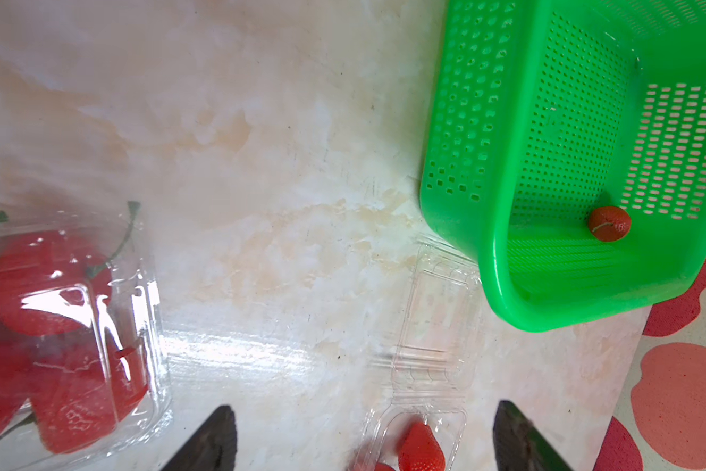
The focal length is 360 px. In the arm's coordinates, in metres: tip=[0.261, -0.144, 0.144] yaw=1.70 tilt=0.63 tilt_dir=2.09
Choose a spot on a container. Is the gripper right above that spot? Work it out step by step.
Container: pixel (13, 376)
Spot straight below the gripper: (229, 264)
Error right in the picture ≈ -0.087 m
Error up in the picture ≈ -0.011 m
Picture right, in the arm's axes = (cos(yaw), sin(yaw)) = (cos(1.70), sin(1.70)) = (-0.129, 0.992)
Picture up, in the arm's axes = (-sin(yaw), cos(yaw)) = (-0.992, -0.129)
Move = error right × picture right + error up × picture up = -0.087 × (-0.129, 0.992) + (-0.011) × (-0.992, -0.129) = (0.022, -0.085) m
Target = tip + move = (0.261, -0.144) + (0.022, -0.085) = (0.283, -0.229) m
Length of the move = √(0.022² + (-0.085)²) = 0.088 m
Lined up (within 0.02 m)? 0.088 ≥ 0.02, so no
